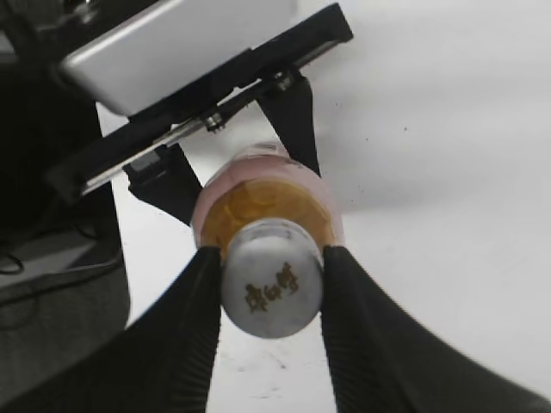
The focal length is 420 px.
What depth does the camera see the white cap near (270, 288) at, in centimetres? No need to be exact.
11cm, roughly.
